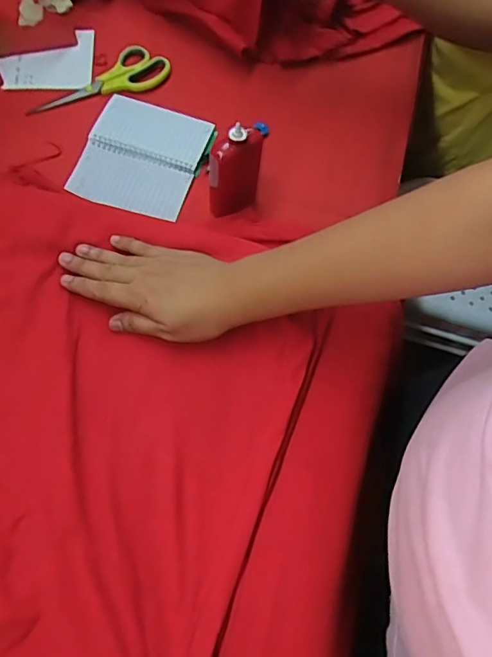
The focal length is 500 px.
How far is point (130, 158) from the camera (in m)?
0.591
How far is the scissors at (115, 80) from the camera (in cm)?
63.3
